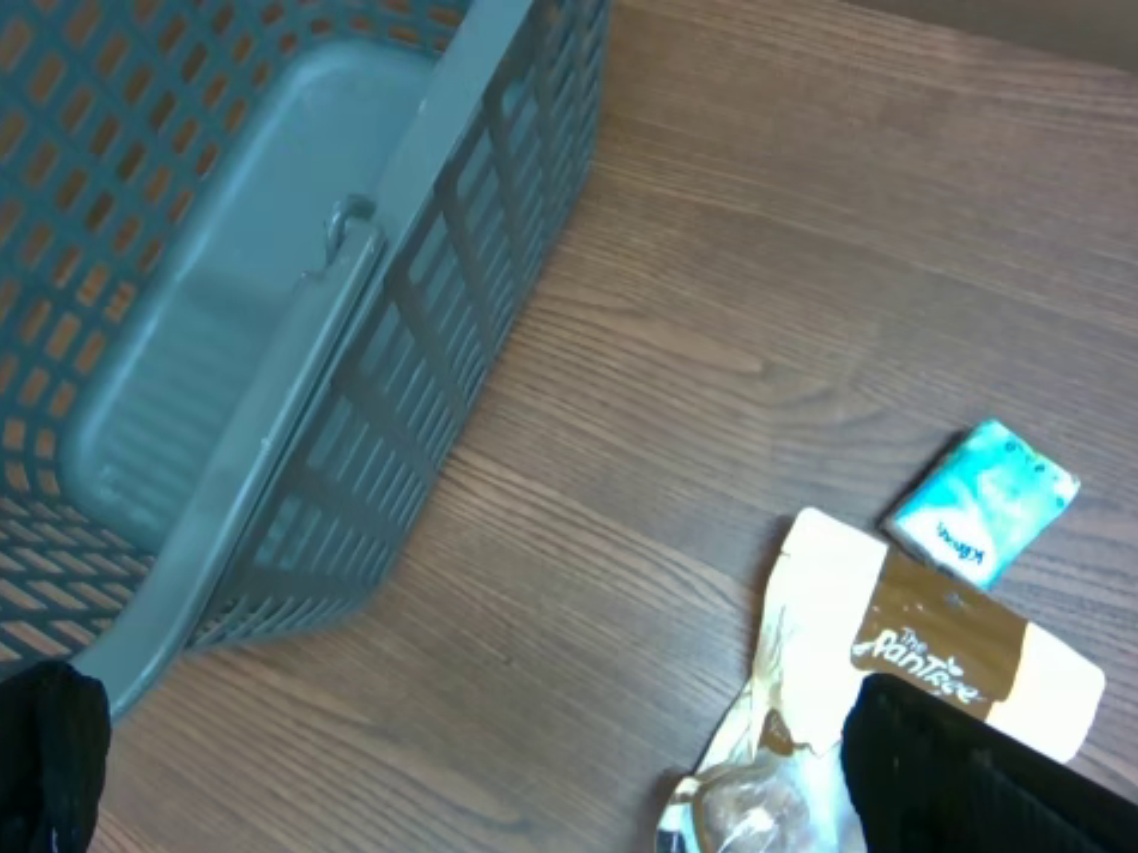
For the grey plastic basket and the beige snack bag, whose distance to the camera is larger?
The grey plastic basket.
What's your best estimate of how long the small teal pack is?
7.5 centimetres.
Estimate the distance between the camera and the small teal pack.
37.7 centimetres.
